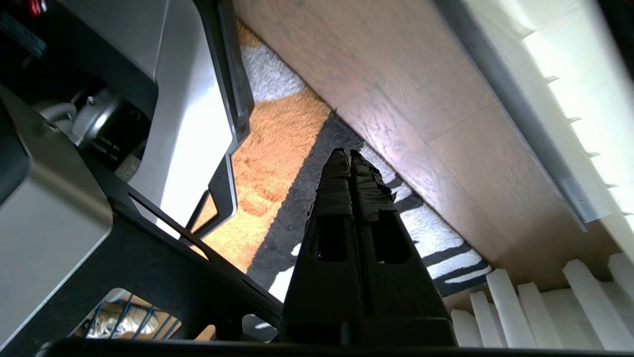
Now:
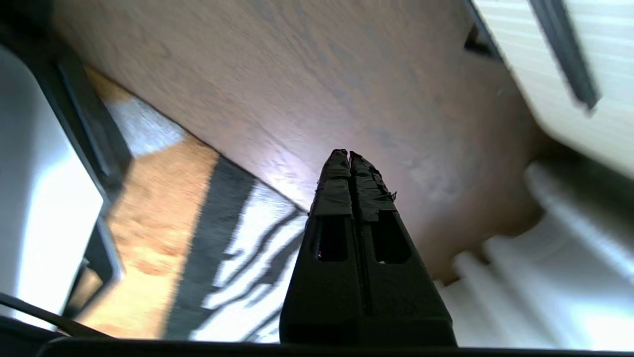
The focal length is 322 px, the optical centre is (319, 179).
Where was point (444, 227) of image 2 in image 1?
[559, 230]
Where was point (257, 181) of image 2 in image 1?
[364, 144]
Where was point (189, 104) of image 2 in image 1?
[312, 55]
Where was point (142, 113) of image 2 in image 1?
[267, 60]
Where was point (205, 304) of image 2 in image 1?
[290, 250]
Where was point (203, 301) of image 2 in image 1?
[289, 247]
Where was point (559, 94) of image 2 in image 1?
out of view
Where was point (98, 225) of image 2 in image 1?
[225, 162]
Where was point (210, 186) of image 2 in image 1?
[316, 141]
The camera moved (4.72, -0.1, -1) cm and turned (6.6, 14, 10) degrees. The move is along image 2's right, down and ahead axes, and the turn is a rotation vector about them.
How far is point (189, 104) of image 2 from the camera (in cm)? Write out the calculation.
In image 1: (312, 55)
Lens distortion: small
Without the rotation = (312, 55) rotated by (-6.6, -14, -10) degrees = (215, 102)
Parallax in x = 215 − 189 = 26 px
Pixels from centre = 215 − 319 = -104 px
Depth = (focal length × move right − pixels from centre × move ahead) / parallax = (322 × 4.72 − (-104) × (-1)) / 26 = (1519.84 − 104) / 26 = 1415.84 / 26 = 54.5 cm
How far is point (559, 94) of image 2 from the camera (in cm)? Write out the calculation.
In image 1: out of view, so can't triangulate
Estimated depth ≈ 40.8 cm
